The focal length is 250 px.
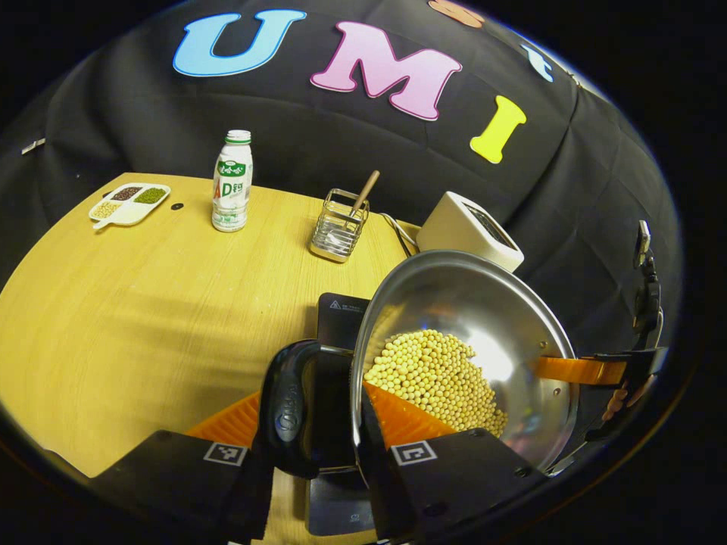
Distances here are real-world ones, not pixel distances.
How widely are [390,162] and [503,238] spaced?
1.301 feet

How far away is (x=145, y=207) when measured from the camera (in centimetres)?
31.4

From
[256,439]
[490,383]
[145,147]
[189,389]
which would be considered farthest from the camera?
[145,147]

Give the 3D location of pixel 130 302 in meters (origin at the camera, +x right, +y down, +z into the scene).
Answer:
(-0.303, 0.045, 0.207)

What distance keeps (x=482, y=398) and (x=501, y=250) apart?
0.855ft

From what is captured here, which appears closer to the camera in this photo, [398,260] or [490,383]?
[490,383]

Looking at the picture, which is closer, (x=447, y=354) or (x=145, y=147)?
(x=447, y=354)

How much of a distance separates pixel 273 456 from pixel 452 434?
0.072 m

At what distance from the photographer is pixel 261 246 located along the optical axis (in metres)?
0.393

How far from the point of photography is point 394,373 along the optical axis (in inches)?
7.89

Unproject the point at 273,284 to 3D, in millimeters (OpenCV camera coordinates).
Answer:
(-132, 20, 341)

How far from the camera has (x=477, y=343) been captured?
10.50 inches

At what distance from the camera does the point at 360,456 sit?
0.239ft

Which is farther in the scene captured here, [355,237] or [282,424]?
[355,237]

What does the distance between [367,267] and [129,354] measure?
0.415 metres

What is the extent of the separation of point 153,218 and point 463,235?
0.597 meters

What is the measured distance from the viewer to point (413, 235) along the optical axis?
62.6 centimetres

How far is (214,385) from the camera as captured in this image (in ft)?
0.648

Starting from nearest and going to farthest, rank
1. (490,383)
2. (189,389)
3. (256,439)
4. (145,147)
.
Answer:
1. (256,439)
2. (189,389)
3. (490,383)
4. (145,147)

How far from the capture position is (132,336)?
0.179 m

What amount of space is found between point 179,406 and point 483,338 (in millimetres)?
359

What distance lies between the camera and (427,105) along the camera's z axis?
497 millimetres

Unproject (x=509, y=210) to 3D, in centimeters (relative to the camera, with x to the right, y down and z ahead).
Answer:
(60.1, -27.6, 82.2)
